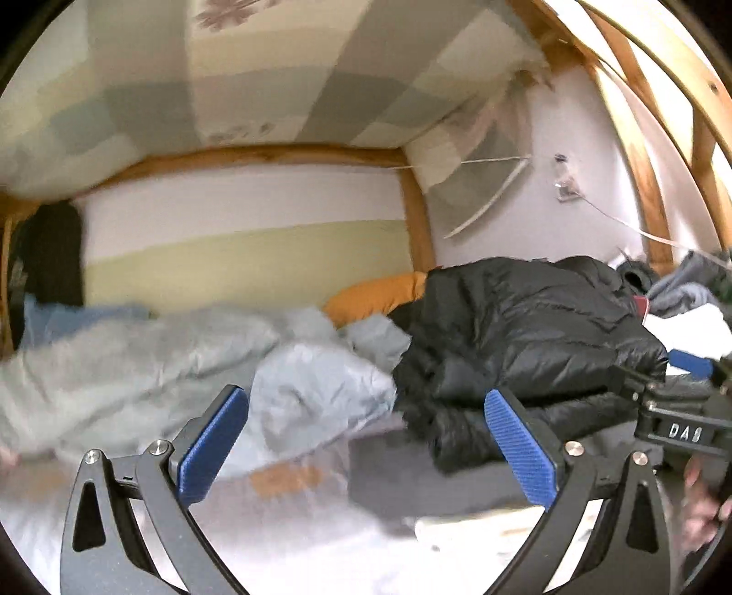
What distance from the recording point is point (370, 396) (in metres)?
0.584

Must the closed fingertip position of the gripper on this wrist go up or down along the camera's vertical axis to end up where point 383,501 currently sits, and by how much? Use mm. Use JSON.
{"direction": "down", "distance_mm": 143}

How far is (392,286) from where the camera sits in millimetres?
1067

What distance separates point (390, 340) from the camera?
2.691 ft

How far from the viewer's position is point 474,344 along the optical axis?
216 millimetres

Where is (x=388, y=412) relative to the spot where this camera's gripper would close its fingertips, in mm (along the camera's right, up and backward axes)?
(58, -201, -469)

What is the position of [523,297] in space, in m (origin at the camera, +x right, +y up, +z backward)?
(0.140, 0.008, -0.217)

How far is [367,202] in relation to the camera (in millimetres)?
1212

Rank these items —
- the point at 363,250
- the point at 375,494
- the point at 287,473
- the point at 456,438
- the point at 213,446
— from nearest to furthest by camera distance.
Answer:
the point at 213,446, the point at 456,438, the point at 375,494, the point at 287,473, the point at 363,250

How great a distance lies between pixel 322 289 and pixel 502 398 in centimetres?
105.4

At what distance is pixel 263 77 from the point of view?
0.469 m

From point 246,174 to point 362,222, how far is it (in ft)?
1.777

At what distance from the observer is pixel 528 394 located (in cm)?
17.5

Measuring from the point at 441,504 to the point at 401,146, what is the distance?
1349mm

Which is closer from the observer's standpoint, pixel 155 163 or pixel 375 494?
pixel 375 494

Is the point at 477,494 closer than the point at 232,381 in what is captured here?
Yes

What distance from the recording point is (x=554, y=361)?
0.168 m

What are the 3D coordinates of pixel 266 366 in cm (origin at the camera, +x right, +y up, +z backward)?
(-22.9, -14.1, -63.1)

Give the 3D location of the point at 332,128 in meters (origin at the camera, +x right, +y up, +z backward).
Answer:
(-0.105, 0.628, -0.846)

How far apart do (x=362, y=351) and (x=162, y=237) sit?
850mm

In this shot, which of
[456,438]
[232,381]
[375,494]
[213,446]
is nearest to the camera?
[213,446]

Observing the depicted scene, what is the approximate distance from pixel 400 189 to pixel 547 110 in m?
0.819

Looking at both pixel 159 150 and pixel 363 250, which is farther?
pixel 363 250

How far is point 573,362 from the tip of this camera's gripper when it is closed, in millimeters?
159

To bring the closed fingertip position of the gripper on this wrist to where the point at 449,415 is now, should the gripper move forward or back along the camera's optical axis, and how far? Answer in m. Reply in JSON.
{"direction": "forward", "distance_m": 0.063}

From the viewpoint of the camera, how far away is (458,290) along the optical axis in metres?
0.242

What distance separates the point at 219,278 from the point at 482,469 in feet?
3.320
